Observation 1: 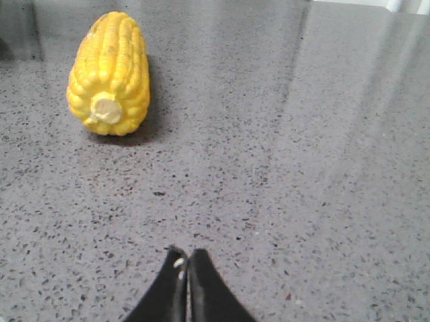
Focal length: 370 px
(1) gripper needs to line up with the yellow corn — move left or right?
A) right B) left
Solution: B)
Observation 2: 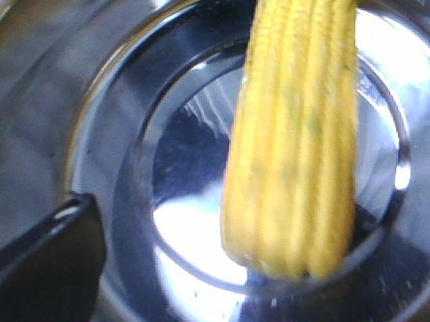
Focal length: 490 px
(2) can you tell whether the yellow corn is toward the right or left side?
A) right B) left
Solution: A)
